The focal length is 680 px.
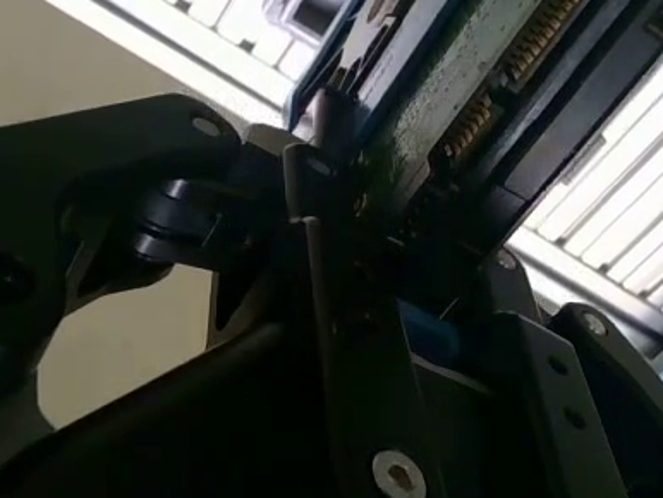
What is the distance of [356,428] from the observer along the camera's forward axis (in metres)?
0.07

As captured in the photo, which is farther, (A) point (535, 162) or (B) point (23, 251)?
(A) point (535, 162)

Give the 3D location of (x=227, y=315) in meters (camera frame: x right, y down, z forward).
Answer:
(-0.016, 0.010, 0.110)

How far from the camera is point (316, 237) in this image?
98 mm

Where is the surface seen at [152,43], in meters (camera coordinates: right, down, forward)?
(-0.100, -0.115, 0.374)

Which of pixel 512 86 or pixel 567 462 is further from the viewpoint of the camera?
pixel 512 86

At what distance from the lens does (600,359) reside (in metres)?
0.11

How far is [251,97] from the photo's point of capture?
0.39 metres

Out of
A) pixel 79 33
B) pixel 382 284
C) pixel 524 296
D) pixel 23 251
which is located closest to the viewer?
pixel 23 251

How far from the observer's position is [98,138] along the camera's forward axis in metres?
0.10

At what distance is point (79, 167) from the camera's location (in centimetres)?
9.0

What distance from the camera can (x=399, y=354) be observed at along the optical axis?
8.6cm

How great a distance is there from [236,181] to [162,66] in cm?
29.4

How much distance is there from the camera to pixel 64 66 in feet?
1.26

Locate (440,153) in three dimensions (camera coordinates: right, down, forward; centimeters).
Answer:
(1.9, -1.7, 11.7)

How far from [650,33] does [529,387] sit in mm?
55

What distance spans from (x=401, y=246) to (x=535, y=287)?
36.4 centimetres

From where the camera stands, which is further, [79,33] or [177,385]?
[79,33]

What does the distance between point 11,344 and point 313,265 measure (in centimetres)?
3.9

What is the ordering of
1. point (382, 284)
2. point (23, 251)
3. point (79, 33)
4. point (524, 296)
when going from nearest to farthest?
point (23, 251)
point (382, 284)
point (524, 296)
point (79, 33)

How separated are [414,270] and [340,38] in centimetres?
10.3

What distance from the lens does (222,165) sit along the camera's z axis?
11.0 centimetres
